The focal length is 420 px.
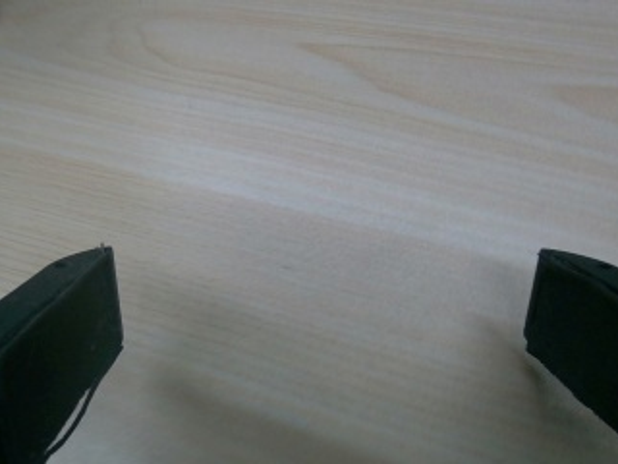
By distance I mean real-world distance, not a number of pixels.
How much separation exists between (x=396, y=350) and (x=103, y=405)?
74 mm

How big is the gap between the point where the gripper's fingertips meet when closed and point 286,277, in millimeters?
10

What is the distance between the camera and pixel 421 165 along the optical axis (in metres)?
0.13

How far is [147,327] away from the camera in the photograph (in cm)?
10.9

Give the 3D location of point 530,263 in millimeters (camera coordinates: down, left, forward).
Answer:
(8, -58, 114)

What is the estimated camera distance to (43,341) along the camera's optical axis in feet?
0.19

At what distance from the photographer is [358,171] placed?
0.13 m

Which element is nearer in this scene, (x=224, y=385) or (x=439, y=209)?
(x=224, y=385)

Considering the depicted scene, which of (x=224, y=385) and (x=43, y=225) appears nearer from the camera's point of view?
(x=224, y=385)

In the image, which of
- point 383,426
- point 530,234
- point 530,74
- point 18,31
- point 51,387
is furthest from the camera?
point 18,31

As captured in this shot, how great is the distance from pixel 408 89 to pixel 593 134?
2.28 inches

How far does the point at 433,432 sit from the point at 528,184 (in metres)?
0.07

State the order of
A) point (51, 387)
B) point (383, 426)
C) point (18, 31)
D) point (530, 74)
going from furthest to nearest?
1. point (18, 31)
2. point (530, 74)
3. point (383, 426)
4. point (51, 387)

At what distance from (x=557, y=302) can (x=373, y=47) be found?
0.375 feet

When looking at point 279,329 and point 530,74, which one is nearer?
point 279,329

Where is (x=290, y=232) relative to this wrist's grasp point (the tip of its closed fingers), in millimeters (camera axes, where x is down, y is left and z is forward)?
(-6, 7, 8)

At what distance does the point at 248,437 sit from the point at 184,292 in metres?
0.04

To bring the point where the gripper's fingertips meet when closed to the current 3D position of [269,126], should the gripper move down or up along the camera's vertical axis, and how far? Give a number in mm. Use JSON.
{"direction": "up", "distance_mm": 42}

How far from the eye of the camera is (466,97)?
0.14 m

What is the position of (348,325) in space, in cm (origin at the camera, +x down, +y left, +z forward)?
(2.4, -1.0, 10.8)

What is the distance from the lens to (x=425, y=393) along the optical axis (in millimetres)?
100

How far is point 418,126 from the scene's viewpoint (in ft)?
0.45

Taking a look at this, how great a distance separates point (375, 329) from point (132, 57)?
5.44 inches

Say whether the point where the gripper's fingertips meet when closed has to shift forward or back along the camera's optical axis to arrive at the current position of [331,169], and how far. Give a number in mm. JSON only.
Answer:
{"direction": "forward", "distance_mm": 19}

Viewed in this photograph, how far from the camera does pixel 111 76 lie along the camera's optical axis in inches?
6.13

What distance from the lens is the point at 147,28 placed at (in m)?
0.17

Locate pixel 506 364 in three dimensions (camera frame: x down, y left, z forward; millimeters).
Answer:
(32, -47, 103)
